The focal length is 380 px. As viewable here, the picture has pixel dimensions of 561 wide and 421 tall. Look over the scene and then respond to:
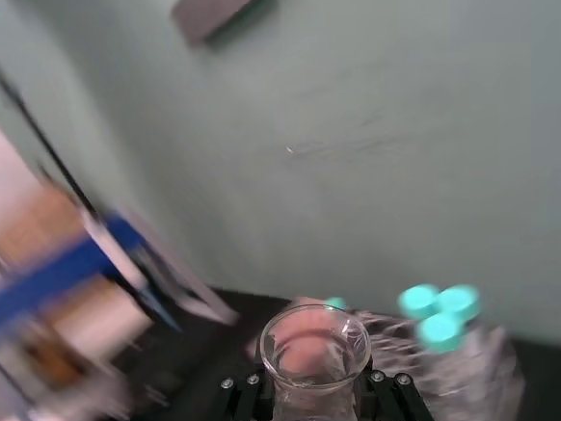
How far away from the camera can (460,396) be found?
0.391m

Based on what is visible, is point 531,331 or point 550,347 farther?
point 531,331

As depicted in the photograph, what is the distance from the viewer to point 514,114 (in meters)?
0.580

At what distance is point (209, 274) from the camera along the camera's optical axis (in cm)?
174.2

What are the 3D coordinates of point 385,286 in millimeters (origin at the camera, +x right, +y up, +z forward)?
(301, -220, 1089)

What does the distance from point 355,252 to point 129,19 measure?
805 millimetres

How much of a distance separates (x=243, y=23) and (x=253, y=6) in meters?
0.047

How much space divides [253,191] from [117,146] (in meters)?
0.575

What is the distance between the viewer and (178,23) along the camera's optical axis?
2.635 feet

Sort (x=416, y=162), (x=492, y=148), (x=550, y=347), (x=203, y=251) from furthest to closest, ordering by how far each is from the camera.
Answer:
(x=203, y=251) > (x=416, y=162) > (x=492, y=148) > (x=550, y=347)

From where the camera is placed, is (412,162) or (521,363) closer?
(521,363)

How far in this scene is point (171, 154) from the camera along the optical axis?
3.875ft

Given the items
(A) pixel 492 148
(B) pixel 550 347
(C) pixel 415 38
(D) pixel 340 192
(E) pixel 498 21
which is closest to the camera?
(B) pixel 550 347

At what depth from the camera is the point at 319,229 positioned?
3.469ft

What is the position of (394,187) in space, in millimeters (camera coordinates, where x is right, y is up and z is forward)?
(244, 49, 809)

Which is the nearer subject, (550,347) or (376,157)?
(550,347)

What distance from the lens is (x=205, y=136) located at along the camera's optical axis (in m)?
1.028

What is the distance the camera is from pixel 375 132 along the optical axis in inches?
29.07

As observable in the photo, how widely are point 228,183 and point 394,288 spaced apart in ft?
1.862

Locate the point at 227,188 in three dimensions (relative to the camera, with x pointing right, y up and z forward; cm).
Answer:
(-15.8, 6.7, 115.2)

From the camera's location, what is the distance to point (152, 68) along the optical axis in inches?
37.32

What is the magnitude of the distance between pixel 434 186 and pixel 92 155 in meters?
1.293

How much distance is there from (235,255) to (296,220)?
1.489 ft
